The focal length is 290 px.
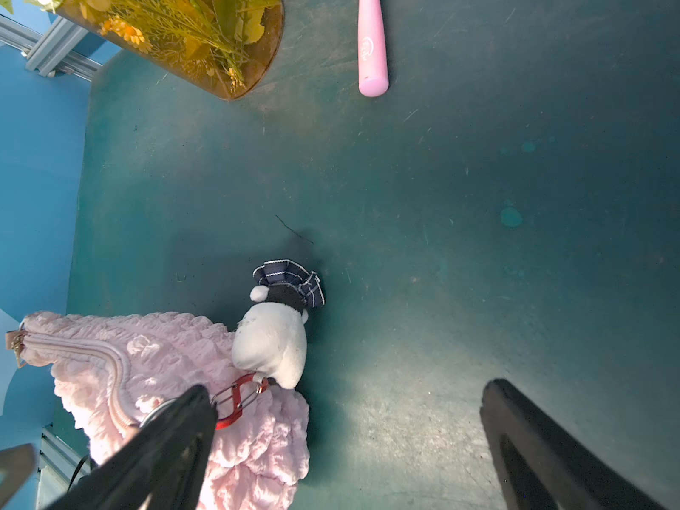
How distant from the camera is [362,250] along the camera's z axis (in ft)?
0.825

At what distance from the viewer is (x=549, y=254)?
7.21 inches

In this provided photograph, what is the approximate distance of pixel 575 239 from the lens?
0.177 meters

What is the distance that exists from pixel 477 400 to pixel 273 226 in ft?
0.761

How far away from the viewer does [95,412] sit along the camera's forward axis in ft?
0.644

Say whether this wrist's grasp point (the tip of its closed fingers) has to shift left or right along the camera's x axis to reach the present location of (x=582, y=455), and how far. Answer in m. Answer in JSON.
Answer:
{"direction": "right", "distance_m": 0.051}

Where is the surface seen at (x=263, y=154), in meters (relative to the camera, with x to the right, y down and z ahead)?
(-0.088, -0.108, 0.323)

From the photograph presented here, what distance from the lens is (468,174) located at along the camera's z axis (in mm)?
210

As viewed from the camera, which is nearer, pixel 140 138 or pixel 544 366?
pixel 544 366

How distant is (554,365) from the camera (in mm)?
179

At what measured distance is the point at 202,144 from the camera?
1.268 feet

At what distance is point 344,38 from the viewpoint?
0.274 metres

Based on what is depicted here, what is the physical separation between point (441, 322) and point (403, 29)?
0.769 feet

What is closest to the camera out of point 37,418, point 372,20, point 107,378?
point 107,378

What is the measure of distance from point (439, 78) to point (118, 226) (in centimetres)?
55.6

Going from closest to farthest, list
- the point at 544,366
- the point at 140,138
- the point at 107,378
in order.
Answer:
the point at 544,366 → the point at 107,378 → the point at 140,138

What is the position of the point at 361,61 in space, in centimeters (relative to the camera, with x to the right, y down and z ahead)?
(1.8, -15.6, 23.9)

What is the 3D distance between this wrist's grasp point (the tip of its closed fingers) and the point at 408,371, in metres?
0.143

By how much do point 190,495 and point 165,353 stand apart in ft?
0.497

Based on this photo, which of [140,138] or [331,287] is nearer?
[331,287]

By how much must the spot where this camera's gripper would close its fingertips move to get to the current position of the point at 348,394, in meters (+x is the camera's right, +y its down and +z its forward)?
(0.006, 0.065, 0.153)

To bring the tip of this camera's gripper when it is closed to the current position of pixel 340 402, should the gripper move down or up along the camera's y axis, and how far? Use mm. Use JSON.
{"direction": "down", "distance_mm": 73}

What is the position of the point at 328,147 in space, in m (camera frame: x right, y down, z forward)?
(-0.011, -0.099, 0.277)

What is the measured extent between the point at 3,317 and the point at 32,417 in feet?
0.689

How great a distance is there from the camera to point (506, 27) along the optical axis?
20.2 cm

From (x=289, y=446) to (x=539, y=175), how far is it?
0.842ft
